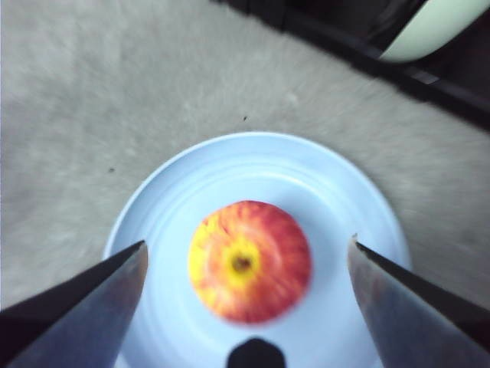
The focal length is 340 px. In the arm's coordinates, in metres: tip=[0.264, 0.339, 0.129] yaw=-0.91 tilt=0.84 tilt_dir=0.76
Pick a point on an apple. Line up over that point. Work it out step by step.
Apple: pixel (249, 261)
Where the gripper would land: (258, 274)
Error right in the picture ≈ -0.005 m
Error up in the picture ≈ 0.006 m
Picture right, in the arm's axes = (cos(yaw), sin(yaw)) = (cos(-0.91), sin(-0.91)) = (0.614, -0.790)
Picture up, in the arm's axes = (-sin(yaw), cos(yaw)) = (0.790, 0.614)
Move = error right × picture right + error up × picture up = -0.005 × (0.614, -0.790) + 0.006 × (0.790, 0.614) = (0.002, 0.008) m
Target = tip + move = (0.264, 0.339) + (0.002, 0.008) = (0.266, 0.347) m
Length of the move = √(0.002² + 0.008²) = 0.008 m
Already lined up (within 0.02 m)? 0.008 < 0.02, so yes
